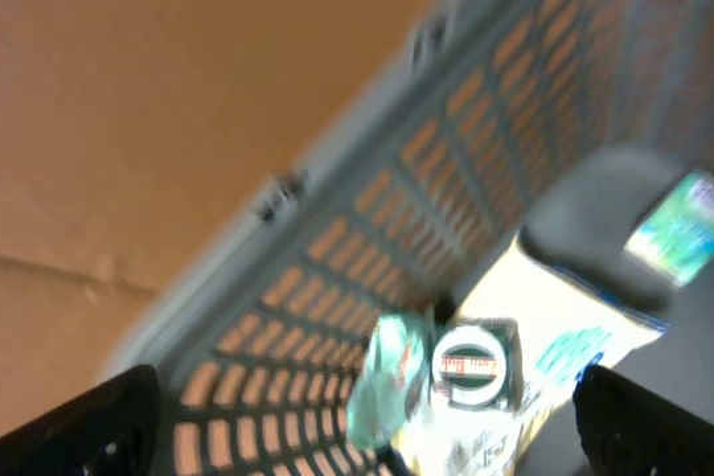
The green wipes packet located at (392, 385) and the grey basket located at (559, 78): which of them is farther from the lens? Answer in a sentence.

Measured from the camera, the farther of the green wipes packet located at (392, 385) and the grey basket located at (559, 78) is the green wipes packet.

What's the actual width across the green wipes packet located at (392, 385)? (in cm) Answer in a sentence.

The width of the green wipes packet located at (392, 385) is 5.3 cm.

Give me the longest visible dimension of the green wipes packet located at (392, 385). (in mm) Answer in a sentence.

The maximum extent of the green wipes packet located at (392, 385) is roughly 109 mm.

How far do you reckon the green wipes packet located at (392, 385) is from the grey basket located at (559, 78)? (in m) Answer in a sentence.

The vector from the green wipes packet located at (392, 385) to the grey basket located at (559, 78) has a length of 0.259 m.

